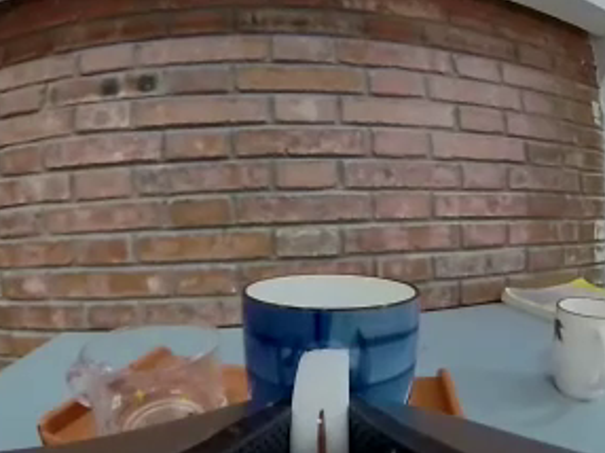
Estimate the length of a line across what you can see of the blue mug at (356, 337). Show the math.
Actual span ≈ 6.8 cm
Edge pixels: (246, 341), (417, 336)
Apparent span = √((417 - 246)² + (341 - 336)²) = 171 px
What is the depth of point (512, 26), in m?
0.581
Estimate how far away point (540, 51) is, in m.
0.598
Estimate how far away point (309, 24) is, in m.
0.518
